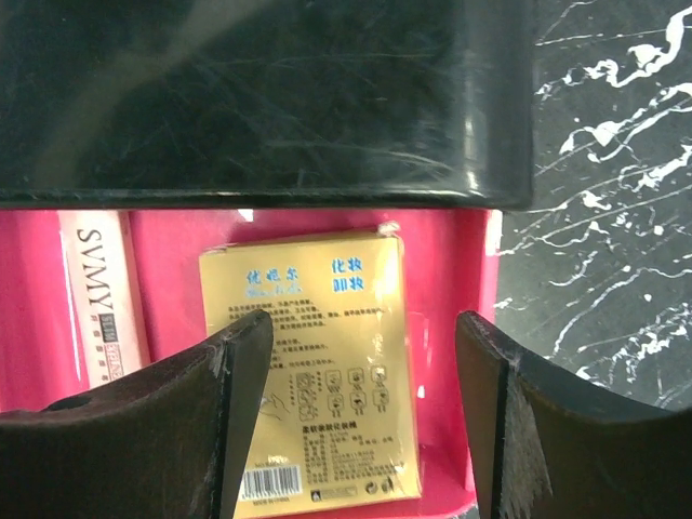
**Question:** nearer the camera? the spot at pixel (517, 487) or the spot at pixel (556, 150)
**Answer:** spot at pixel (517, 487)

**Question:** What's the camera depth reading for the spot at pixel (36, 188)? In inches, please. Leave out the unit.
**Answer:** 5.0

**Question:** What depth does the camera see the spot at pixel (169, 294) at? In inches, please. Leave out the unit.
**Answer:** 7.3

